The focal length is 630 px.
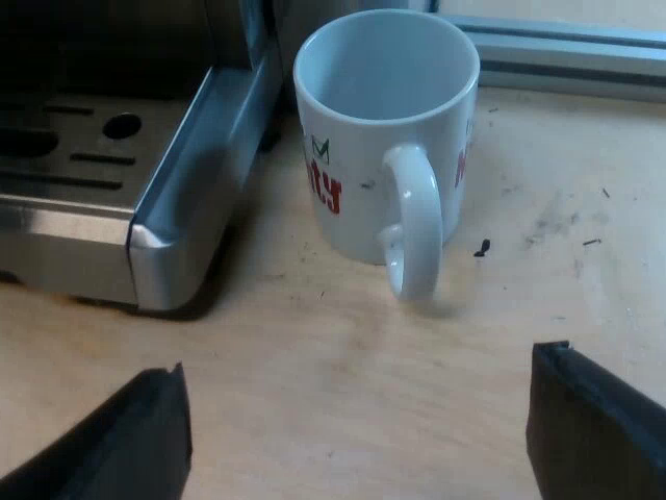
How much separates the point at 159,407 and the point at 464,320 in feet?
0.744

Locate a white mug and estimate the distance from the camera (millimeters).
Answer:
[380,146], 265 millimeters

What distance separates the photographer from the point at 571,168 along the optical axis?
1.205 ft

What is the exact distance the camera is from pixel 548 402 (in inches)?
4.10

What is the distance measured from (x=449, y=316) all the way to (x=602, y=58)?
0.196 metres

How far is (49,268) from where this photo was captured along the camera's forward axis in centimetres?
30.4

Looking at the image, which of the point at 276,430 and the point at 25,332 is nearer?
the point at 276,430

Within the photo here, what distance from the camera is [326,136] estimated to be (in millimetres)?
272

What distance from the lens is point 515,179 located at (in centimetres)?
36.4

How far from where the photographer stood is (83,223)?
287mm

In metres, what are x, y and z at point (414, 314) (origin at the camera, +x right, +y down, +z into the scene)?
(0.036, 0.026, 0.312)

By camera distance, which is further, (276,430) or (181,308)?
(181,308)

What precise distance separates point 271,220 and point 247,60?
88 mm

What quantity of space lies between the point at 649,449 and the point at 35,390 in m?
0.287

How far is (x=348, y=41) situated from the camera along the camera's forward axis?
0.309m

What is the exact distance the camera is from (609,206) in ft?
1.140

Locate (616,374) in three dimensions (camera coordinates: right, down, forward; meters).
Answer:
(0.122, 0.050, 0.286)

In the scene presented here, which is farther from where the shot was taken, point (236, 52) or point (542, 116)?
point (542, 116)
